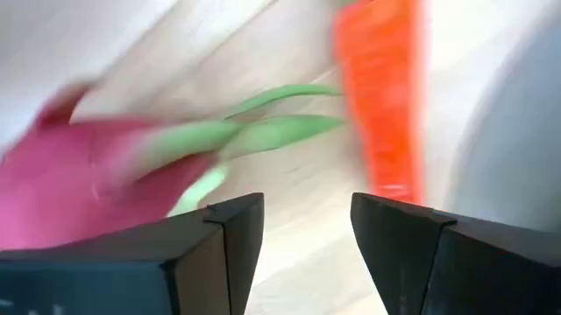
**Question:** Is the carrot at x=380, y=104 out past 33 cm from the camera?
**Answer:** no

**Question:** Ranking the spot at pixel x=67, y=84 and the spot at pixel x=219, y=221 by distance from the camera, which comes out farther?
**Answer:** the spot at pixel x=67, y=84

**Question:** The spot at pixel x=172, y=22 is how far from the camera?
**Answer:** 16.4 cm

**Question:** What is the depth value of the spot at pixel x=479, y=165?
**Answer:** 17.8 cm

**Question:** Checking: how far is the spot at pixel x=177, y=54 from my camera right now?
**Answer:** 16.8 cm

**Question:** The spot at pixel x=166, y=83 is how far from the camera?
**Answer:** 17.2 cm

